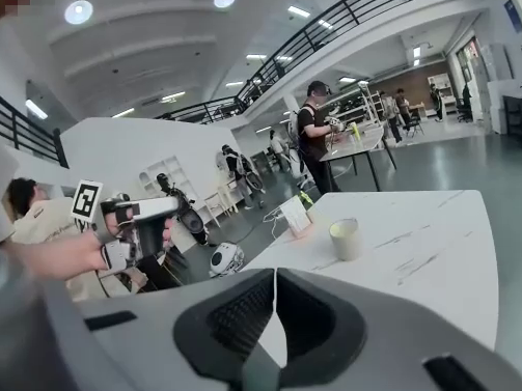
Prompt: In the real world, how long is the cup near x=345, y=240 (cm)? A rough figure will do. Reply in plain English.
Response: Estimated 12cm.

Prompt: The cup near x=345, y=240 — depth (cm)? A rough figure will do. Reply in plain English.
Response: Maybe 38cm.

